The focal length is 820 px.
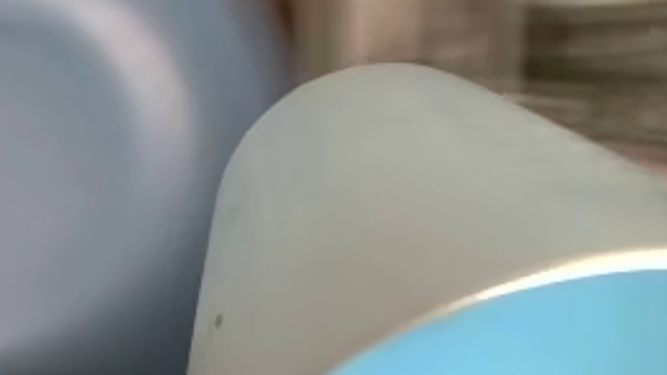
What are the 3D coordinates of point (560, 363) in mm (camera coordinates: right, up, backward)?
(34, -27, -138)

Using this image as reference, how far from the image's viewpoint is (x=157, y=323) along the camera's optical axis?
32.3 cm

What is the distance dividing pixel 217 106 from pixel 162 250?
0.065 m

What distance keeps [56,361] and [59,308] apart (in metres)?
0.020

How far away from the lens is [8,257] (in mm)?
296

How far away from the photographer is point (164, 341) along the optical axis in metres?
0.320

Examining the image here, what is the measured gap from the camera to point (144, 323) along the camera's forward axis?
323 millimetres

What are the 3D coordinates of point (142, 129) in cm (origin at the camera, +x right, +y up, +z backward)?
(-7.8, 2.3, -32.4)

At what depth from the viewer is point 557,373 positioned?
0.138 meters

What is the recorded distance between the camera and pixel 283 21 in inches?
14.00

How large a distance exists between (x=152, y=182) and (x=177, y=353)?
2.74 inches

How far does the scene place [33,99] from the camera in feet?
0.954

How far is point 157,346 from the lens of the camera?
319 mm

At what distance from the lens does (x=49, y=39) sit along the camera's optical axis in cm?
29.0

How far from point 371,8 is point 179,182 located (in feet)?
0.339

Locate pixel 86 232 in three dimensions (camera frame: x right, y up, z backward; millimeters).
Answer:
(-99, -19, -319)
